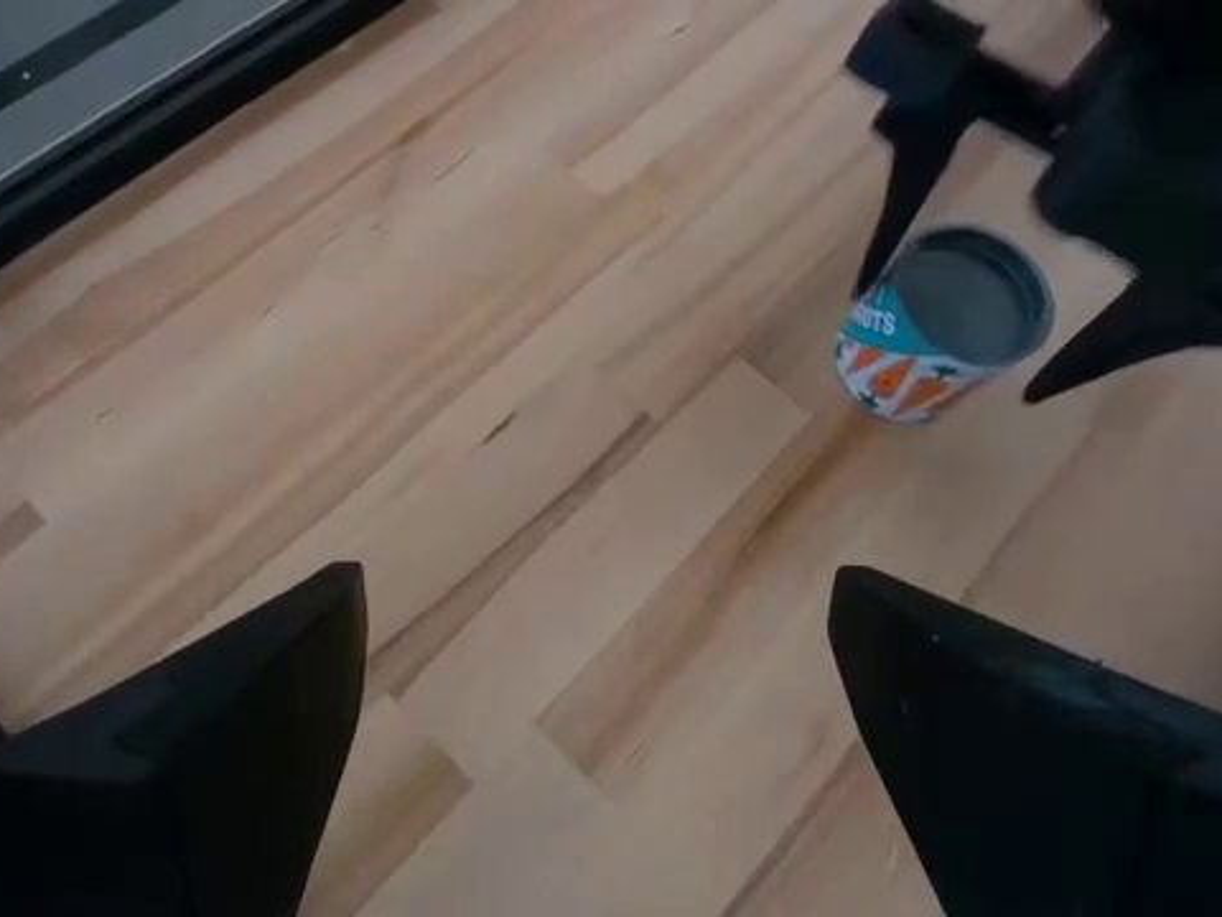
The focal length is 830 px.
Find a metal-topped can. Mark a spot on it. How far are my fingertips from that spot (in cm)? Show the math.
Where the fingertips would meet: pixel (614, 610), depth ≈ 11.0 cm
Metal-topped can: pixel (948, 322), depth ≈ 32.1 cm
Forward = object depth − fingertip depth = 32.1 − 11.0 = 21.1 cm
Right of the fingertips ≈ 15.1 cm
Down from the fingertips ≈ -7.6 cm
Distance = √(forward² + right² + down²) = √(21.1² + 15.1² + (-7.6)²) = 27.0 cm
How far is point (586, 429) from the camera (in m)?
0.353
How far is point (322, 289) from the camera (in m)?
0.366
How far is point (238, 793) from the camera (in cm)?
6.9
